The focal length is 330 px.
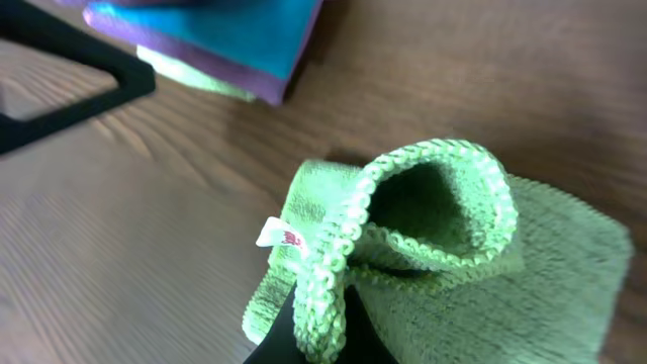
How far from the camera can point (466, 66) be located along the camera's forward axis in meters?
0.19

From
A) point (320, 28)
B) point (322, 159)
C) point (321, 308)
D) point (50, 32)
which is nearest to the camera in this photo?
point (321, 308)

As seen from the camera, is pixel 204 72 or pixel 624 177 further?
pixel 204 72

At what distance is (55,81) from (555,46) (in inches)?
18.98

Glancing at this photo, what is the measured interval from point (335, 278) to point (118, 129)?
31.4 cm

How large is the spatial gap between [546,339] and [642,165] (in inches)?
3.57

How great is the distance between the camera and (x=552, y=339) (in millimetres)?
143

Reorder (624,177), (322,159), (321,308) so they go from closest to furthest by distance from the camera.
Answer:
(321,308), (624,177), (322,159)

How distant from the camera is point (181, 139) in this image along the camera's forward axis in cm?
27.1

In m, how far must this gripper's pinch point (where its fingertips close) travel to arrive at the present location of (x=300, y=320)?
0.03

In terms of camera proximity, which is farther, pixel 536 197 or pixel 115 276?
pixel 115 276

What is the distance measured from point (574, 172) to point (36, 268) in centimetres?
42.4

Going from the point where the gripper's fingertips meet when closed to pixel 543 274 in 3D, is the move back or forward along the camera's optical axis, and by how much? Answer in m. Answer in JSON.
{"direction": "forward", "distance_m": 0.056}

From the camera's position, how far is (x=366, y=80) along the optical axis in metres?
0.22

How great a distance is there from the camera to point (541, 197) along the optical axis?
15.9cm

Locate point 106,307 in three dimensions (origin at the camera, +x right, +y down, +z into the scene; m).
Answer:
(-0.169, 0.101, 0.257)

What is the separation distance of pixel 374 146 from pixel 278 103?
0.08m

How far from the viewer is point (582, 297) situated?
144 mm

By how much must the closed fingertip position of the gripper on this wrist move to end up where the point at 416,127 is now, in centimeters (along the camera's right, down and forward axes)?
(5.7, -6.6, 10.0)

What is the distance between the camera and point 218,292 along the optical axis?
21.9 cm

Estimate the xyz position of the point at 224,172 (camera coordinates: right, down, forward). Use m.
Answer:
(-0.071, -0.006, 0.244)

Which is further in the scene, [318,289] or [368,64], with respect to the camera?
[368,64]

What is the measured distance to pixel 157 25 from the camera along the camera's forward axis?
0.699 feet

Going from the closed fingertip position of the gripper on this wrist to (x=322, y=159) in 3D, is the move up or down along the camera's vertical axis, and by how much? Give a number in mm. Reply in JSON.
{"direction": "up", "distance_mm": 49}

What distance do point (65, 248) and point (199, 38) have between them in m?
0.23

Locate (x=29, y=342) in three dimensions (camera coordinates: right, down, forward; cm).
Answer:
(-25.1, 14.0, 28.2)

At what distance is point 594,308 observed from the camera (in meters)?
0.14
